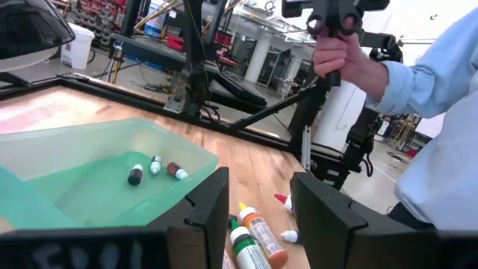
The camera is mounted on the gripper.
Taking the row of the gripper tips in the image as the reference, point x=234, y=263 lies below it.
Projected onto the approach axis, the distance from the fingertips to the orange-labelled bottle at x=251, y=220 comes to 0.181 meters.
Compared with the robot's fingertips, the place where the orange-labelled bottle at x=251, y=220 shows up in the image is lower.
